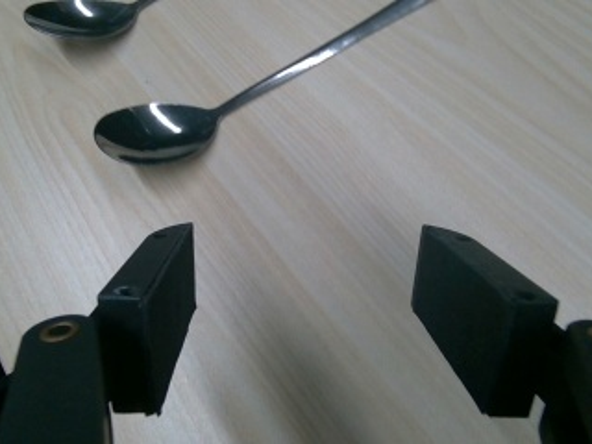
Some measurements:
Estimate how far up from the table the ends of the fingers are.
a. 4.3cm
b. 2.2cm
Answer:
a
